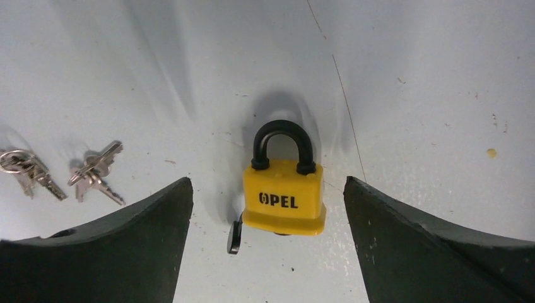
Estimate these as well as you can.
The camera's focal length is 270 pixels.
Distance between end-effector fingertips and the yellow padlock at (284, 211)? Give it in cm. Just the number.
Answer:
1.7
